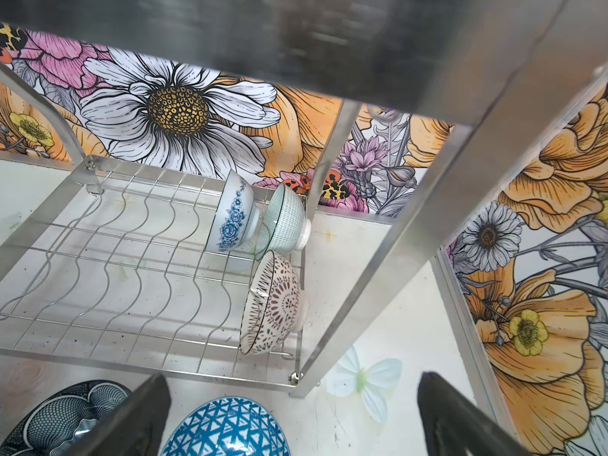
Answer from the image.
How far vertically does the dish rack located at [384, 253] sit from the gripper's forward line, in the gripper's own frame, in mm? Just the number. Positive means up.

+29

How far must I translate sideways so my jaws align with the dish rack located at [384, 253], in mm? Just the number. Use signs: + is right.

+44

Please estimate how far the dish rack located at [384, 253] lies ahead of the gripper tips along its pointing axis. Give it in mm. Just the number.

42

